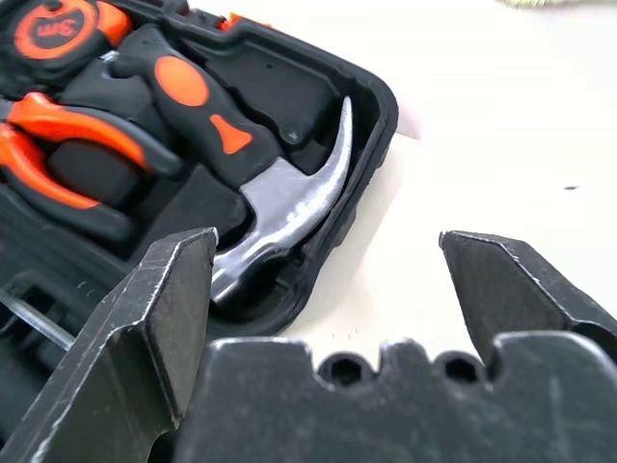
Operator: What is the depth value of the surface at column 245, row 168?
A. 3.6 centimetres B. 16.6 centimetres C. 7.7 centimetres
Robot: B.
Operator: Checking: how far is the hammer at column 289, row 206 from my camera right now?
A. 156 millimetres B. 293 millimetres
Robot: A.
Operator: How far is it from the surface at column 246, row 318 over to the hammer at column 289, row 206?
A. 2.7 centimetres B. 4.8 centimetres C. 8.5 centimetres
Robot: B.
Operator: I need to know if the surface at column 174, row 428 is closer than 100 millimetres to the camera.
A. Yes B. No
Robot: A.
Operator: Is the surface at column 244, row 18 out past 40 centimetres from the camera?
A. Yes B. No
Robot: B.
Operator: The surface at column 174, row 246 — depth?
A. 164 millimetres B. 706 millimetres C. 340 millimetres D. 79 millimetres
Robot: D.
